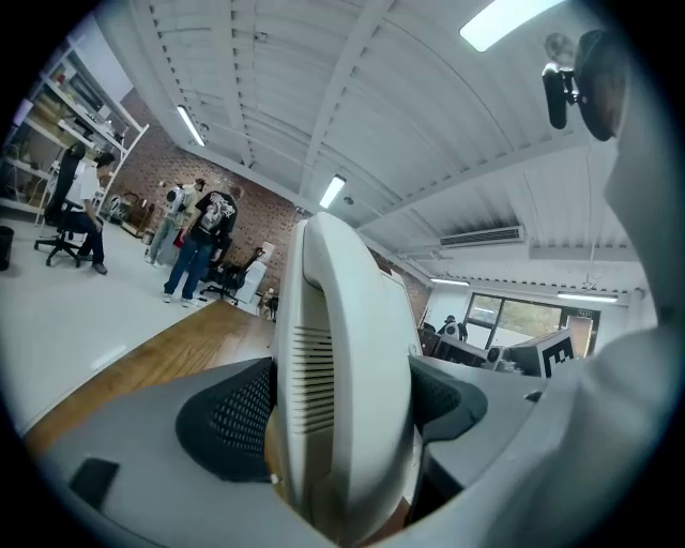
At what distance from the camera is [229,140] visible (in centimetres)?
248.0

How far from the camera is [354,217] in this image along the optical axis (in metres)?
3.945

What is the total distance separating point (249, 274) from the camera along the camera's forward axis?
9.392 feet

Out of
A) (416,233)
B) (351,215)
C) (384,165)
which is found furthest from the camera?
(351,215)

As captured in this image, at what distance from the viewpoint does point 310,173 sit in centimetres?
285.3

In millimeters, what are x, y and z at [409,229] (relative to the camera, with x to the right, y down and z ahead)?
(1432, -940, 3255)

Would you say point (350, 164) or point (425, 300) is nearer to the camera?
point (350, 164)

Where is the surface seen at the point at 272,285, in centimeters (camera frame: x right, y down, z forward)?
(-159.7, 27.4, 348.0)

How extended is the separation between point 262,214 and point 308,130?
2.125 m

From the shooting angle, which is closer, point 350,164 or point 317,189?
point 350,164

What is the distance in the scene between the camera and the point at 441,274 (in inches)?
189.67

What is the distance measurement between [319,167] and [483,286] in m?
4.969

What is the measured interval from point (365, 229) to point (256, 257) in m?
2.698

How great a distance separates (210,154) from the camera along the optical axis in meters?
2.752

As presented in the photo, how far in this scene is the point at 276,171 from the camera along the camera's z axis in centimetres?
324.6

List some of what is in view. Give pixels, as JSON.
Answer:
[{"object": "brick wall", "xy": [162, 172]}, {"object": "white telephone", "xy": [348, 311]}]

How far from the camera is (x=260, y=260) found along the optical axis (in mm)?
3051

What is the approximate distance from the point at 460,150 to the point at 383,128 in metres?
0.901
